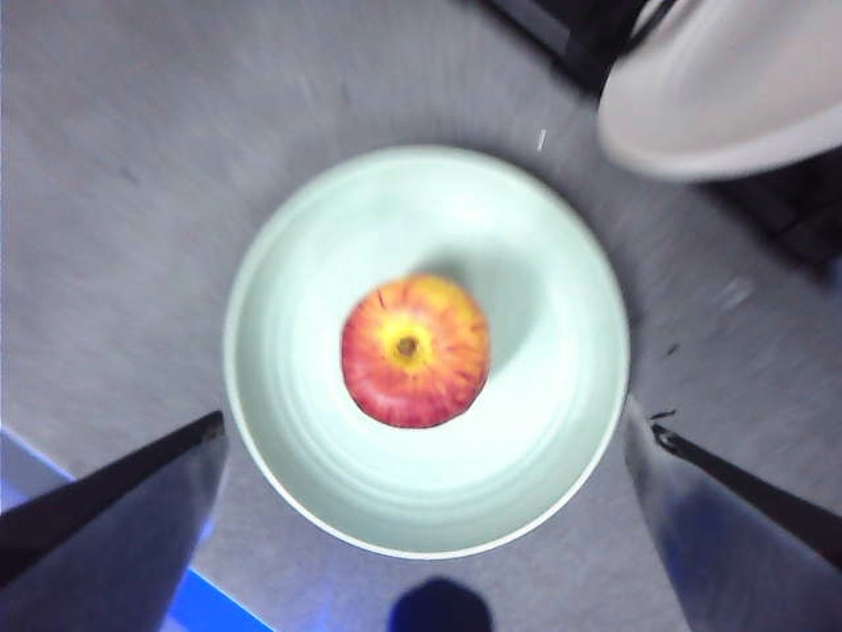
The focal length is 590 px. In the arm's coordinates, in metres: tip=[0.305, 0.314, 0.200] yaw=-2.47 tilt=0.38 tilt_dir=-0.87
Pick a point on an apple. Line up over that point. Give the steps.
Apple: pixel (416, 350)
Where the gripper would land: (431, 379)
Error right in the image: about -0.006 m
Error up in the image: about 0.012 m
Image right, in the arm's axes = (cos(yaw), sin(yaw)) = (cos(-2.47), sin(-2.47)) = (-0.783, -0.622)
Image up, in the arm's axes = (-sin(yaw), cos(yaw)) = (0.622, -0.783)
Move = error right * image right + error up * image up = -0.006 * (-0.783, -0.622) + 0.012 * (0.622, -0.783) = (0.012, -0.006) m
Goal = tip + move = (0.305, 0.314) + (0.012, -0.006) = (0.317, 0.308) m
Length of the move = sqrt(0.012^2 + (-0.006)^2) = 0.013 m
Already lined up (within 0.02 m)? 0.013 < 0.02, so yes
